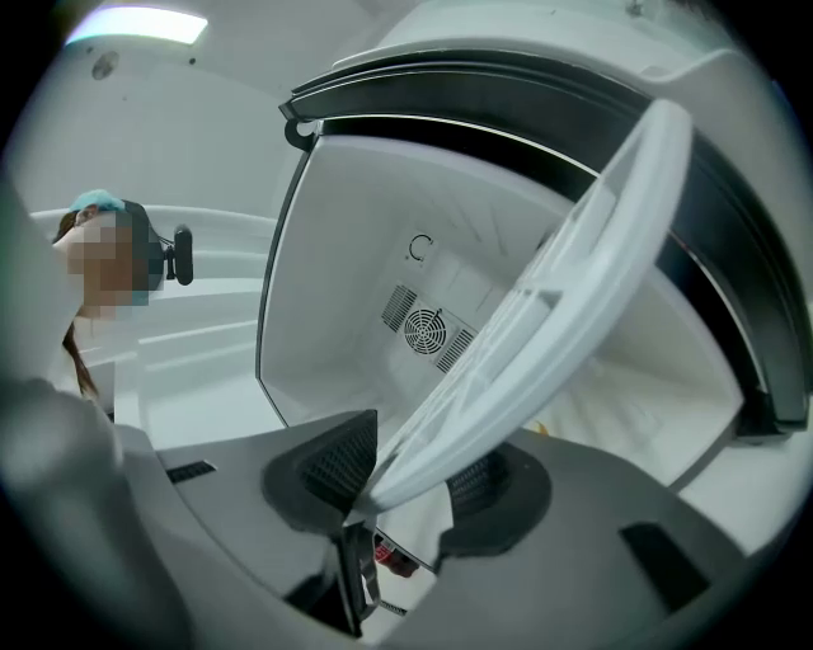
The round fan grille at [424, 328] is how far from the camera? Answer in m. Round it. 0.34
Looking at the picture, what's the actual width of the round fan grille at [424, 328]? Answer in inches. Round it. 3
